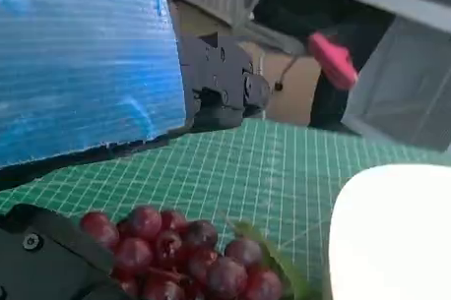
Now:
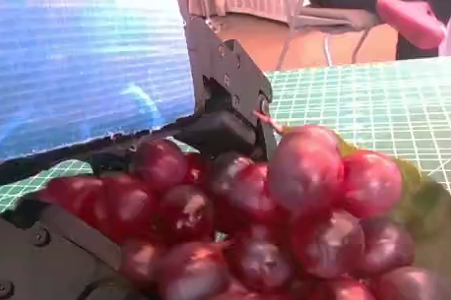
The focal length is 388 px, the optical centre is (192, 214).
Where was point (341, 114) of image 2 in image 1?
[263, 167]
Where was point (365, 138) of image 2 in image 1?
[277, 191]
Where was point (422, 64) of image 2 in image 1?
[323, 136]
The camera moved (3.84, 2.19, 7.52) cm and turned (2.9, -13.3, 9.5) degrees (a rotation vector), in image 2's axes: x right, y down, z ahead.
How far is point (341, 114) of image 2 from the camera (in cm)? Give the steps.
In image 1: (263, 167)
Lens distortion: small
Without the rotation = (263, 167) rotated by (-2.9, 13.3, -9.5) degrees = (353, 165)
Disparity in y = 165 - 114 = 51 px
Pixels from centre = 165 - 214 = -49 px
Depth = (focal length * move down - pixels from centre * move ahead) / disparity = (388 * 2.19 - (-49) * 7.52) / 51 = (849.72 - (-368.48)) / 51 = 1218.2 / 51 = 23.9 cm
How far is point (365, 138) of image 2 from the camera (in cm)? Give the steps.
In image 1: (277, 191)
Lens distortion: small
Without the rotation = (277, 191) rotated by (-2.9, 13.3, -9.5) degrees = (374, 187)
Disparity in y = 187 - 138 = 49 px
Pixels from centre = 187 - 214 = -27 px
Depth = (focal length * move down - pixels from centre * move ahead) / disparity = (388 * 2.19 - (-27) * 7.52) / 49 = (849.72 - (-203.04)) / 49 = 1052.76 / 49 = 21.5 cm
